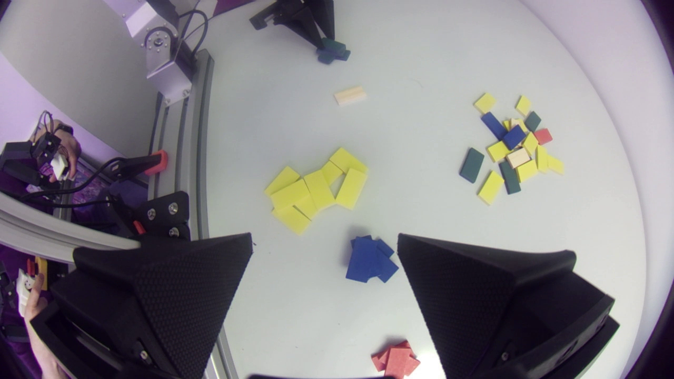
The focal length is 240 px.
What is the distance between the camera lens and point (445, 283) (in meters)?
0.07

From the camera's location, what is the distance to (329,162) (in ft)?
0.90

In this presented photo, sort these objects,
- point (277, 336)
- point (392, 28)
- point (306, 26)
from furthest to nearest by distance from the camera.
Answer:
point (392, 28) > point (306, 26) > point (277, 336)

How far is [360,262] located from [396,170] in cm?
11.2

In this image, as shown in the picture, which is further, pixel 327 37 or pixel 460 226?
pixel 327 37

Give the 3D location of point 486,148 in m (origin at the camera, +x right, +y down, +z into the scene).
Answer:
(0.205, -0.038, 0.262)

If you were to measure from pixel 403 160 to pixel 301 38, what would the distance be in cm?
27.9

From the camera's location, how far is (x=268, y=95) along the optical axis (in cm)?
33.0

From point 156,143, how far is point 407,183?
13.41 inches

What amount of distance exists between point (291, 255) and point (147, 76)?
328 millimetres

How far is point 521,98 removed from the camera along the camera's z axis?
277mm

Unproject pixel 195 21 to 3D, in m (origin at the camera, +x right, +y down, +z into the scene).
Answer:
(-0.357, -0.423, 0.475)

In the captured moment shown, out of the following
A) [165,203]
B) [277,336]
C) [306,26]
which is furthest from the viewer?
[306,26]

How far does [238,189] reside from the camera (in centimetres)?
28.4

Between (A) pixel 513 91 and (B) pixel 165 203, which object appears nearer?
(B) pixel 165 203

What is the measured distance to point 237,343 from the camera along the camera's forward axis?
21.7 centimetres

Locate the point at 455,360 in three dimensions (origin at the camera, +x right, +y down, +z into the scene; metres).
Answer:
(0.045, 0.064, 0.057)

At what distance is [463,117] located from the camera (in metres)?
0.28

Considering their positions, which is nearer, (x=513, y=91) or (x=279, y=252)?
(x=279, y=252)

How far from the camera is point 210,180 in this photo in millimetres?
293

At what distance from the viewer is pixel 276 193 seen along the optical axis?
26.4 centimetres

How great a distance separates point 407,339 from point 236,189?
0.865ft

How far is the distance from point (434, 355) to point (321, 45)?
1.386ft
